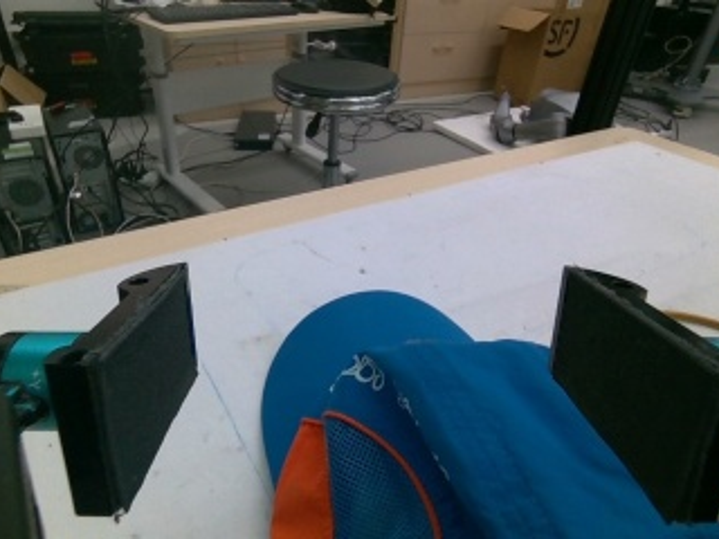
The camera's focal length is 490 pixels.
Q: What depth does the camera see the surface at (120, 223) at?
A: Around 157.7 centimeters
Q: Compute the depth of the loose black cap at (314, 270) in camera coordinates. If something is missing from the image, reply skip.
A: skip
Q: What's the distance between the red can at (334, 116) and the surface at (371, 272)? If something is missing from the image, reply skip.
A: skip
